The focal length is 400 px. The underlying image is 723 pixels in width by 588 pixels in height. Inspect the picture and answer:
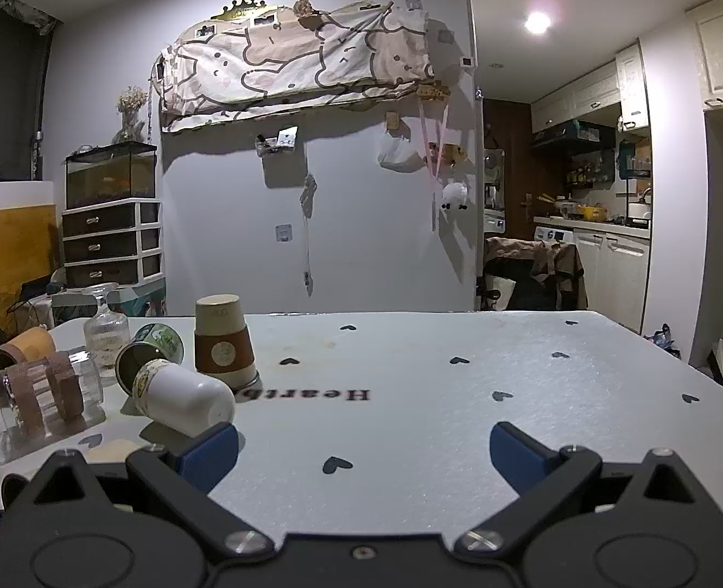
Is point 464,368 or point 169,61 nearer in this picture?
point 464,368

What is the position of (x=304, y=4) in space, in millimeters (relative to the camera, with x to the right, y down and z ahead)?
(-195, -994, 1112)

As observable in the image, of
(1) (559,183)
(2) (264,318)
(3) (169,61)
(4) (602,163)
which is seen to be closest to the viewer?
(2) (264,318)

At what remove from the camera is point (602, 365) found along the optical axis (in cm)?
48.7

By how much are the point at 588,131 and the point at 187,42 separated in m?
2.682

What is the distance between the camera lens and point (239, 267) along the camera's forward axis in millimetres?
1381

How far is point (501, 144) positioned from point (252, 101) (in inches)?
106.50

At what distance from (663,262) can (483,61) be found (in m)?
1.733

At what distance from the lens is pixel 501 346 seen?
58.2cm

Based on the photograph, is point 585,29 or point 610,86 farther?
point 610,86

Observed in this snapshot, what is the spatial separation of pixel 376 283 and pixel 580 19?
67.42 inches

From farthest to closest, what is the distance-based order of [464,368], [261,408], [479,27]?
[479,27] > [464,368] > [261,408]

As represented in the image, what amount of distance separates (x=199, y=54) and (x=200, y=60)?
31 millimetres

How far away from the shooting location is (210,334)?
449 mm

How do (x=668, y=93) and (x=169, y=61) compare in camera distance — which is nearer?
(x=169, y=61)

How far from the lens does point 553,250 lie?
1.421 meters

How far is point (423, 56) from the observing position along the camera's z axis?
1.159 m

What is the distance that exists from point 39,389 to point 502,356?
58.6cm

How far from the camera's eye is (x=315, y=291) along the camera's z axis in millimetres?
1394

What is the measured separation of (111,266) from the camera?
1152 millimetres

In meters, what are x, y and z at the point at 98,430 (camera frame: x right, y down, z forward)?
(-0.284, 0.140, 0.348)

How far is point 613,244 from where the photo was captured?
205.4cm

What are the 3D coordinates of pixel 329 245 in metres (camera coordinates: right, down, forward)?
(-0.110, -0.166, 1.366)
